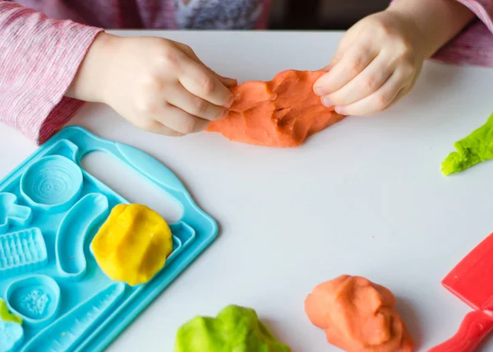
Prompt: I'd like the distance from the camera to the mold shape indentation at (78, 233).
Response: Close to 46.7 cm.

Prompt: Guess how far the orange clay lump at (276, 111) is from the lens.
Response: Looks like 50.3 cm.

Prompt: Find the distance between the spot at pixel (73, 292) and the camera.
Response: Its depth is about 44.5 cm.

Prompt: If I drew a straight line from the orange clay lump at (276, 111) to the mold shape indentation at (78, 233), how long would it be?
Response: Straight line: 14.3 cm.

Prompt: Depth estimate for the yellow play dough at (132, 243), please.
Response: I'd say 45.1 cm.

